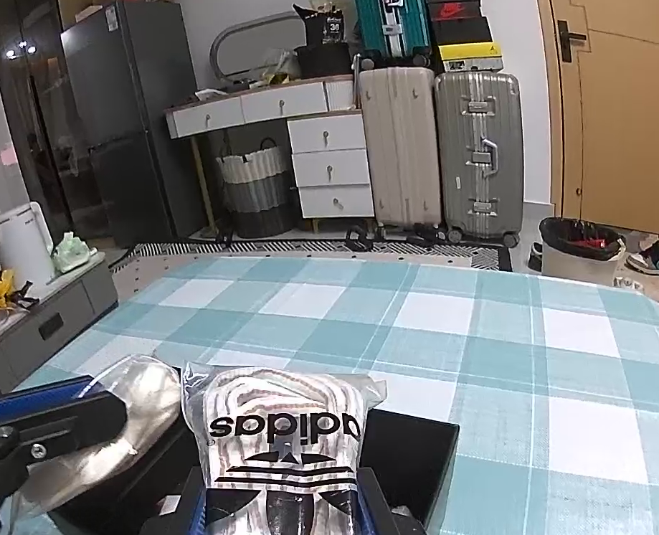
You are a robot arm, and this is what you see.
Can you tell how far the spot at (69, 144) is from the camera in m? The camera sees the spot at (69, 144) at a depth of 2.39 meters.
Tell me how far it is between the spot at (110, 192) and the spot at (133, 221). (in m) The distance of the spot at (110, 192) from the spot at (133, 221) is about 0.24 meters.
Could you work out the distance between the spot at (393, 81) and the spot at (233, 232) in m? In the real scene, the spot at (393, 81) and the spot at (233, 232) are separated by 1.12 meters, point to point.
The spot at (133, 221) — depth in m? Measured from the camera, the spot at (133, 221) is 2.36 meters away.
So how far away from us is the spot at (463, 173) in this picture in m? The camera sees the spot at (463, 173) at a depth of 1.74 meters.
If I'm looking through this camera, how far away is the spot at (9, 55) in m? The distance from the camera to the spot at (9, 55) comes out to 2.17 meters.
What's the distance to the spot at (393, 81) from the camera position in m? The camera is separated from the spot at (393, 81) by 1.69 meters.
